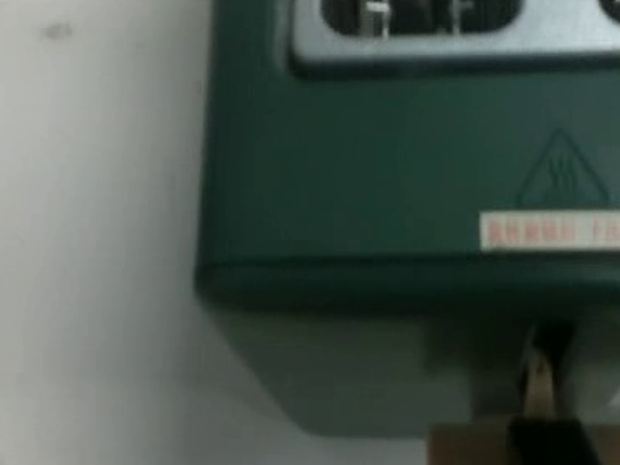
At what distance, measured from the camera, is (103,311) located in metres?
0.34

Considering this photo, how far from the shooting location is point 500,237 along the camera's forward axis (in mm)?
162

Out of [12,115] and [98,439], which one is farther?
[12,115]

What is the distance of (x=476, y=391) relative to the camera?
22.7 centimetres

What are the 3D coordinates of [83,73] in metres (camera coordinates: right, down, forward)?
(-0.080, -0.056, 0.370)

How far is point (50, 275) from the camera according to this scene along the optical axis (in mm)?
344

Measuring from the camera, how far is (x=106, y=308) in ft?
1.10

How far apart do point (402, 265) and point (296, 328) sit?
1.00 inches

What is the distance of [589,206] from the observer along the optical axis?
161mm

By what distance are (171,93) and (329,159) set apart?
7.92 inches

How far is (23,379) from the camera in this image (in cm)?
33.2

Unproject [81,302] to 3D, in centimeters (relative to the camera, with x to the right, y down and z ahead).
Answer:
(-7.5, 2.3, 33.9)

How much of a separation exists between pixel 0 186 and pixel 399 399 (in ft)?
0.60

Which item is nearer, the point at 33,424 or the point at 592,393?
the point at 592,393

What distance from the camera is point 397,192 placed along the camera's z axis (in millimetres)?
167

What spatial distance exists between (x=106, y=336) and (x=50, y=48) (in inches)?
4.40

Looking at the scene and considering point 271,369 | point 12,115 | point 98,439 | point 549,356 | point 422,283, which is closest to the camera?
point 422,283

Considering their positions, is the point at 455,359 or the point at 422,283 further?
the point at 455,359

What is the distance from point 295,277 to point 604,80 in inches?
2.43

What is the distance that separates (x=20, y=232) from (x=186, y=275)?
6.0 cm

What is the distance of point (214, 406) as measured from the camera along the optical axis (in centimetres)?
31.9

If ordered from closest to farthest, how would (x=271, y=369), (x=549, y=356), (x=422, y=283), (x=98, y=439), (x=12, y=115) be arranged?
1. (x=422, y=283)
2. (x=549, y=356)
3. (x=271, y=369)
4. (x=98, y=439)
5. (x=12, y=115)

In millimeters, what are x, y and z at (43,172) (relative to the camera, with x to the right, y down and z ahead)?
(-91, -20, 358)
